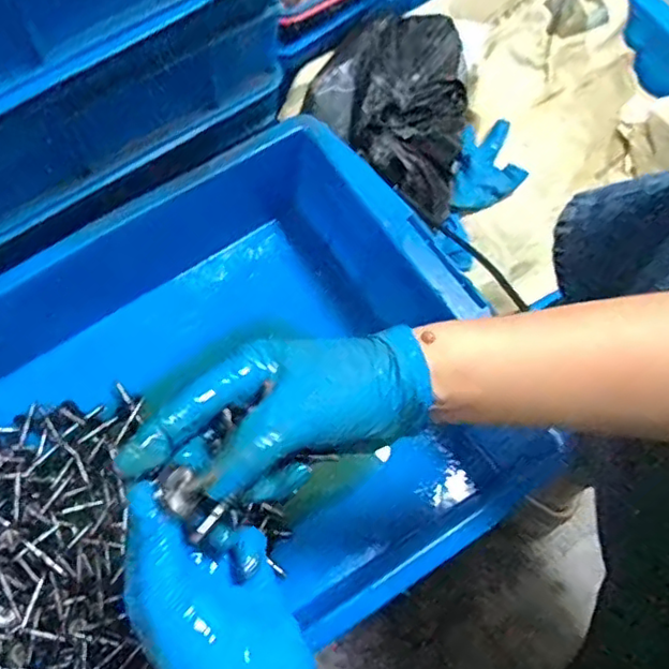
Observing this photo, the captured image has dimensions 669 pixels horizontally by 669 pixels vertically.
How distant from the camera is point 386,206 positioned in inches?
21.30

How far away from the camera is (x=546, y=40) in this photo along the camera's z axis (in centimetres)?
85.4

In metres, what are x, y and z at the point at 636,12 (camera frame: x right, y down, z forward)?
(0.375, -0.402, 0.944)

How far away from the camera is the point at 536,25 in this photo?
2.809 feet

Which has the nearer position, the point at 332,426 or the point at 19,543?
the point at 332,426

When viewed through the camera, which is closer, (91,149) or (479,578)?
(91,149)

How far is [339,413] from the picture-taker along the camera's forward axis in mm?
297

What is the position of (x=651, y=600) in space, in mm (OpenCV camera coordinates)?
(213, 183, 457)

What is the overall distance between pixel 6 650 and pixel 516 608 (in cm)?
55.9

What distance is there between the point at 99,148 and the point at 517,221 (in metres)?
0.451

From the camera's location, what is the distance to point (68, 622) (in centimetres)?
46.8

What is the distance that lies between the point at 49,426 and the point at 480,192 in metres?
0.513

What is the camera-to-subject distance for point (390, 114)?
679 millimetres

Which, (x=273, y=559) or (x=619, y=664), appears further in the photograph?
(x=273, y=559)

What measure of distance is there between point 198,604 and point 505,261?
1.842ft

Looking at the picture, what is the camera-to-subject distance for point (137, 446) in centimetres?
26.3

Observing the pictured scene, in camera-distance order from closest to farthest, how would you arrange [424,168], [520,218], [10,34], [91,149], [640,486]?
[10,34] → [640,486] → [91,149] → [424,168] → [520,218]

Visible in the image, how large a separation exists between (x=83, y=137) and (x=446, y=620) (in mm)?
634

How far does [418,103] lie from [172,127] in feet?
0.962

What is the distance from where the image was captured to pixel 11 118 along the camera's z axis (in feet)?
1.614

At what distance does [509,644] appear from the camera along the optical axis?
74.1 centimetres

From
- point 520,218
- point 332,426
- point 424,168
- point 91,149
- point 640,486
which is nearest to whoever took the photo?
point 332,426

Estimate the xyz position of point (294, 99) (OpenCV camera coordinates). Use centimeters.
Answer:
(-5.0, -26.8, 78.7)
